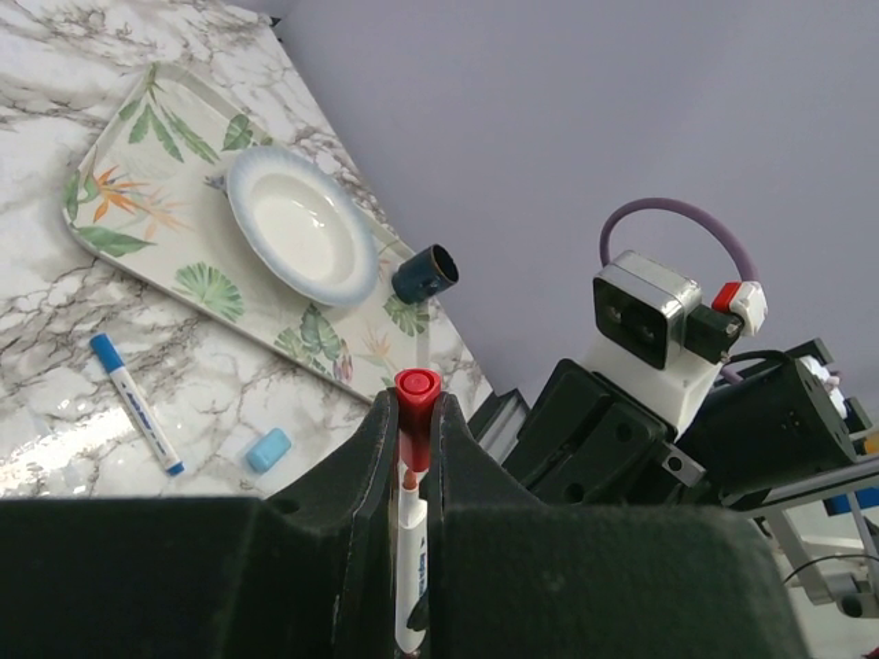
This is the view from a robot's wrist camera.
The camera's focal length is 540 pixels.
Prompt: If they were exactly equal in size, which would fill less of the frame: the blue cup or the red cap at (419, 385)?
1: the red cap
2: the blue cup
Response: 2

Prompt: If a fog effect that thickens with distance were added to this image, which of the red cap at (419, 385) or the blue cup would look more washed out?
1: the blue cup
2: the red cap
Response: 1

